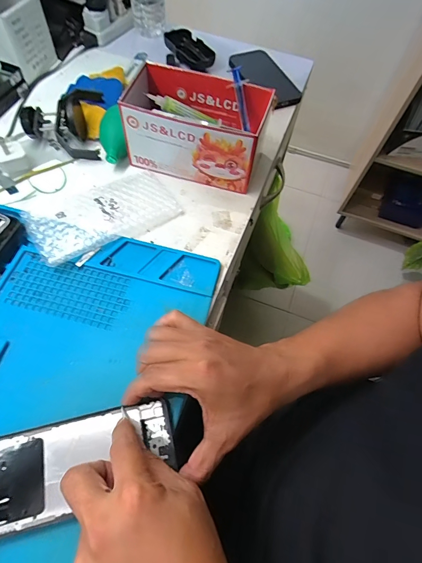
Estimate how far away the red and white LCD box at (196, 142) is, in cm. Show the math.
Endpoints: (118, 107), (258, 142)
True size: about 18.9 cm
Size in the image = sqrt((258 - 118)^2 + (142 - 107)^2) = 144 px
Focal length: about 330 px
Depth = focal length * true size / size in the image = 330 * 18.9 / 144 = 43.3 cm
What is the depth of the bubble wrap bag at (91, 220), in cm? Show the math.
Endpoints: (32, 243), (171, 193)
True size: about 18.3 cm
Size in the image = sqrt((171 - 32)^2 + (243 - 193)^2) = 148 px
Depth = focal length * true size / size in the image = 330 * 18.3 / 148 = 40.8 cm
